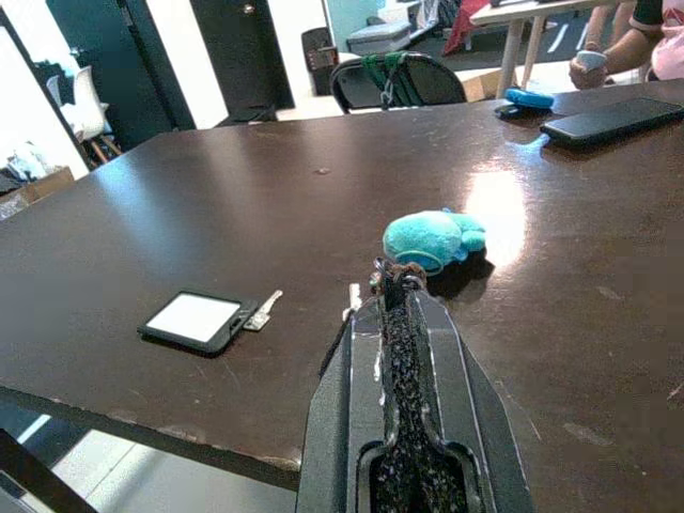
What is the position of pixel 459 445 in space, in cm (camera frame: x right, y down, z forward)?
(1.7, 2.8, 6.4)

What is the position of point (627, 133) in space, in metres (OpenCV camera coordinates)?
(0.324, -0.142, 0.505)

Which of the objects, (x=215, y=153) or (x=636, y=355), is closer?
(x=636, y=355)

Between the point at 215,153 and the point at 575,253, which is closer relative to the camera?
the point at 575,253

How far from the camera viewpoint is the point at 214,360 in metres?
0.342

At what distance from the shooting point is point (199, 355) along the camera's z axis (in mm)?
352

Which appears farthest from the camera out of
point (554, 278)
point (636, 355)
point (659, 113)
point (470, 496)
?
point (659, 113)

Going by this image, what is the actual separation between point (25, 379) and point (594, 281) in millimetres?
466

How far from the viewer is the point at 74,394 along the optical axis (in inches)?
13.59

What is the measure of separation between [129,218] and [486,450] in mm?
671

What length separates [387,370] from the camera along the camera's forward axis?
7.9cm

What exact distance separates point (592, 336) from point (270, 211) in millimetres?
387

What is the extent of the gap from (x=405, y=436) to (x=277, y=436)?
0.726 feet

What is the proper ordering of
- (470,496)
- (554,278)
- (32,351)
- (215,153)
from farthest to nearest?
(215,153)
(32,351)
(554,278)
(470,496)

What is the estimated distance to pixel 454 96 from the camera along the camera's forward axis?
3.675 feet

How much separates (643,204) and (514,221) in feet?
0.359

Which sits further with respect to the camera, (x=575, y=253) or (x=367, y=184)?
(x=367, y=184)

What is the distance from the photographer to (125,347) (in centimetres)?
38.0

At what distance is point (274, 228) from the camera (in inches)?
20.14

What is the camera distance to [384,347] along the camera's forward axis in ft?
0.278

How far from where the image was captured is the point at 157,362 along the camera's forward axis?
1.166 ft

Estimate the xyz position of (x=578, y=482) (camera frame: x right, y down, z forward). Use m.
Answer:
(0.112, 0.109, 0.211)

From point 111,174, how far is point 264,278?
0.606 m
